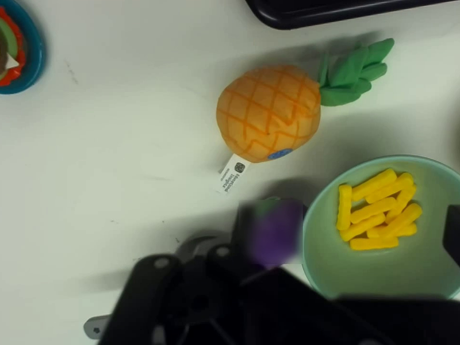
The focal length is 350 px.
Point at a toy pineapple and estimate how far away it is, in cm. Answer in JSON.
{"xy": [268, 109], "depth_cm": 29.2}
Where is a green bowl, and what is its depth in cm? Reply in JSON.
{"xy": [413, 269], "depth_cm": 38.7}
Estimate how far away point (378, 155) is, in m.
0.384
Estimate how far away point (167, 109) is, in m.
0.370
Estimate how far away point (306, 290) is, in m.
0.090
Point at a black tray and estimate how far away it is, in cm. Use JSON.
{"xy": [285, 15], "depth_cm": 32.3}
